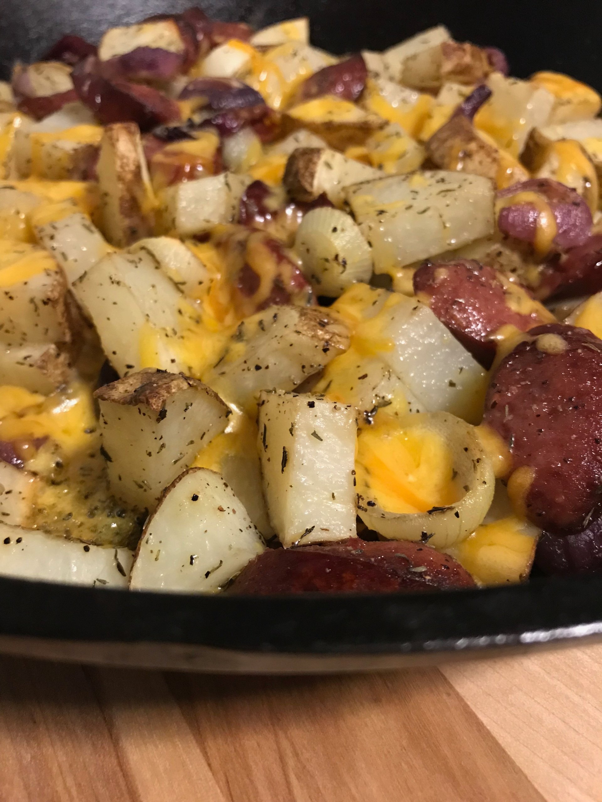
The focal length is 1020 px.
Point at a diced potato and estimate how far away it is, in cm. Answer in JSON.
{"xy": [308, 467], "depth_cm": 19.5}
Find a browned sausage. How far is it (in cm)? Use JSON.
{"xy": [351, 569], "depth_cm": 17.6}
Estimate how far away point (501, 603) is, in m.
0.146
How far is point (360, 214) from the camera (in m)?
0.247
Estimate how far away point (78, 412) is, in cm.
23.2
